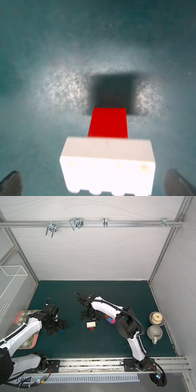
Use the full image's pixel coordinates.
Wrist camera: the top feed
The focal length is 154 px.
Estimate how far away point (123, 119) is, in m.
0.139
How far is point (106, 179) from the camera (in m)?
0.111
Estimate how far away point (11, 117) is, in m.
0.181
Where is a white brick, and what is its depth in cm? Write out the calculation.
Pixel: (106, 165)
Endpoints: (61, 165), (155, 169)
Size in pixels = √((155 − 61)² + (169 − 165)²) = 94 px
Physical size ≈ 6.5 cm
Distance = focal length × physical size / size in pixels = 154 × 6.5 / 94 = 10.6 cm
